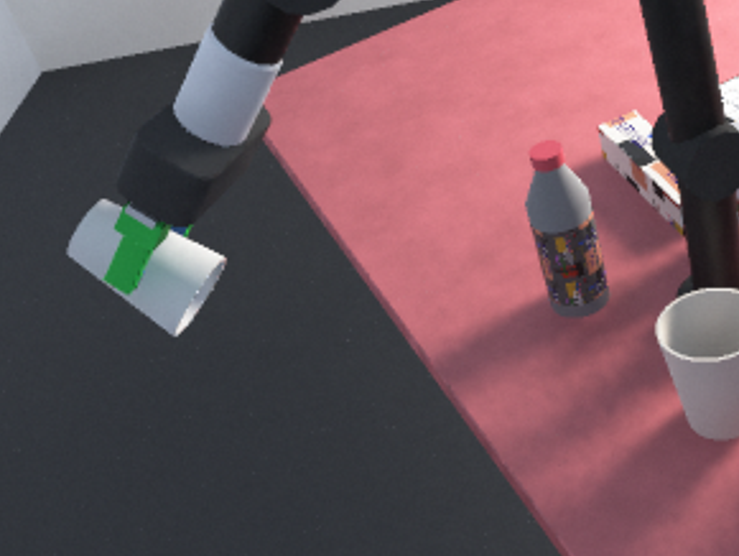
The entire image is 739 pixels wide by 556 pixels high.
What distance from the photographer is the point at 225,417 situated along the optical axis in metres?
2.583

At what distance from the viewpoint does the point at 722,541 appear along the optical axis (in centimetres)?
87.0

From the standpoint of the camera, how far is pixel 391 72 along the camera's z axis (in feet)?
5.370

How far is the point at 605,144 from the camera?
4.278ft

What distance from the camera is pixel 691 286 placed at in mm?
1058

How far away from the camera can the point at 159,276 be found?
0.853 m

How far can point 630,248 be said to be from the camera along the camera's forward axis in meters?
1.186

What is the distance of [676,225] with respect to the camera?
1.182m
